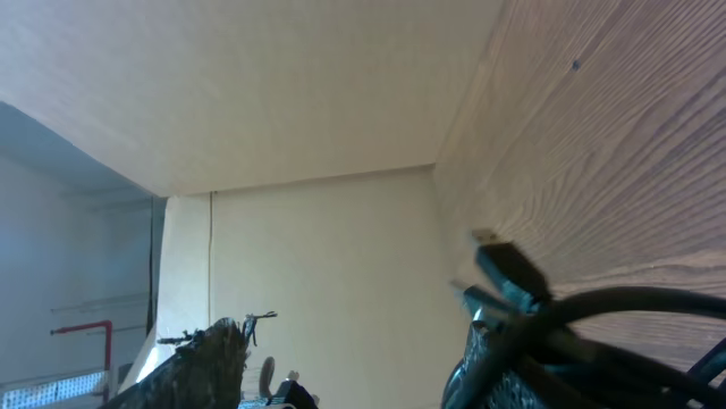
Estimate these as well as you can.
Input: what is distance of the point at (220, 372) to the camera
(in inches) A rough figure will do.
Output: 3in from the camera.
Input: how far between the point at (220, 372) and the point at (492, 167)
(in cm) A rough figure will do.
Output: About 63cm.
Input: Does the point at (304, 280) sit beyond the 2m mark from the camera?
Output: no
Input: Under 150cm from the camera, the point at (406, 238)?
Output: yes
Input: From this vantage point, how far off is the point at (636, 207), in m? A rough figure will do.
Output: The point at (636, 207) sits about 0.33m away.
